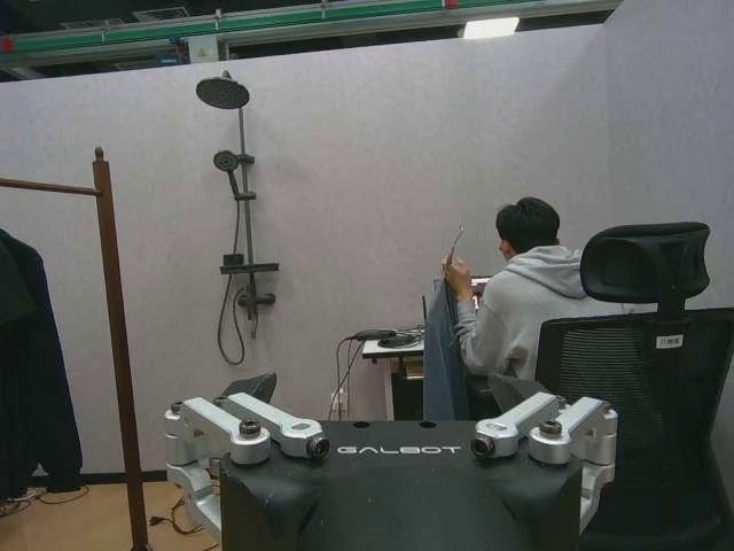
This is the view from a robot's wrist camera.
Question: Between point (142, 80) and point (133, 59), which is nearer the lens?
Answer: Comparing point (133, 59) with point (142, 80), the nearer to the camera is point (142, 80).

Question: Point (133, 59) to point (340, 145), how far? No need to be exact.
Answer: The Euclidean distance from point (133, 59) to point (340, 145) measures 3.0 m.

Question: Depth to point (431, 271), please. No need to be exact.
Answer: Along the camera's viewing axis, point (431, 271) is 2.2 m out.

